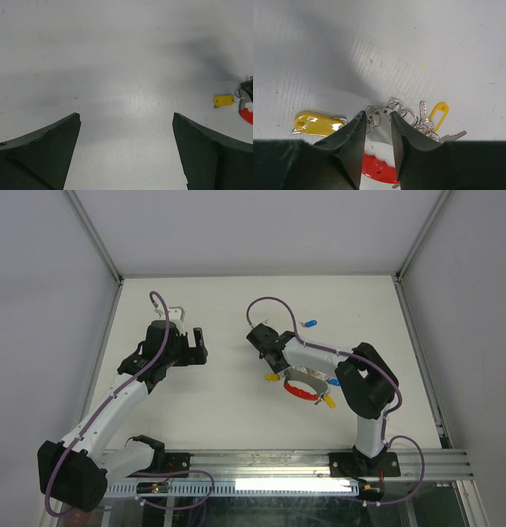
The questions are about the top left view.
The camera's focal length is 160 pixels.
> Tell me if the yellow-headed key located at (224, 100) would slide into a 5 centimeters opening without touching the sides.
yes
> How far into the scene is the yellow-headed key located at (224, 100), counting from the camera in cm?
Close to 32.8 centimeters.
